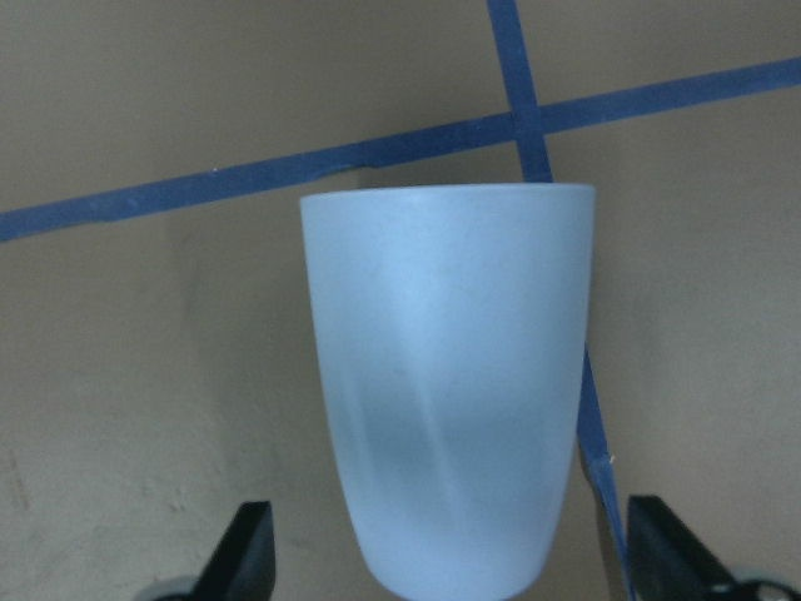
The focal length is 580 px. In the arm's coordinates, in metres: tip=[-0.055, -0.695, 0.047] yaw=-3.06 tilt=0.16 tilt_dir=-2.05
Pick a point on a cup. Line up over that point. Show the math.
Cup: pixel (448, 291)
Spot straight below the gripper: (446, 511)
Offset right in the picture ≈ -0.004 m
Offset up in the picture ≈ 0.059 m
Picture right, in the arm's axes = (cos(yaw), sin(yaw)) = (cos(-3.06), sin(-3.06)) = (-0.997, -0.082)
Picture up, in the arm's axes = (-sin(yaw), cos(yaw)) = (0.082, -0.997)
Move = offset right · picture right + offset up · picture up = -0.004 · (-0.997, -0.082) + 0.059 · (0.082, -0.997) = (0.009, -0.058) m
Target = tip + move = (-0.055, -0.695) + (0.009, -0.058) = (-0.046, -0.753) m
Distance to move = √(0.009² + (-0.058)²) = 0.059 m
Lined up to begin with (within 0.02 m)? 0.059 ≥ 0.02, so no
